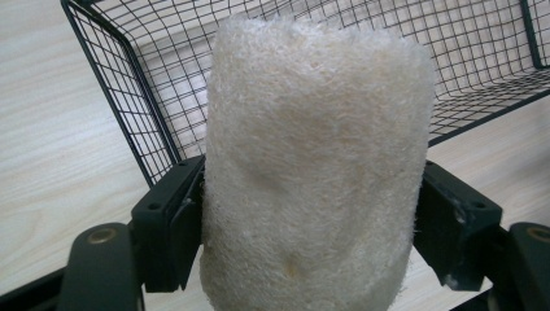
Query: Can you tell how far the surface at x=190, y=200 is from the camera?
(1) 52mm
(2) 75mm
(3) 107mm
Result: 2
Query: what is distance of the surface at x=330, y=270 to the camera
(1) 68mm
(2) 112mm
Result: 1
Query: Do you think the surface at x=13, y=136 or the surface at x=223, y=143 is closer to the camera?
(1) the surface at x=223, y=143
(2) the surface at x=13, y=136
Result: 1
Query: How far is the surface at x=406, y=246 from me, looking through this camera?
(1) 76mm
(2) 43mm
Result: 1
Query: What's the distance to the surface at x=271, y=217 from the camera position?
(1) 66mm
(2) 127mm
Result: 1
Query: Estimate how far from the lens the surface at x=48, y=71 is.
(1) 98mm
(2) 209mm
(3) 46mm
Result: 2
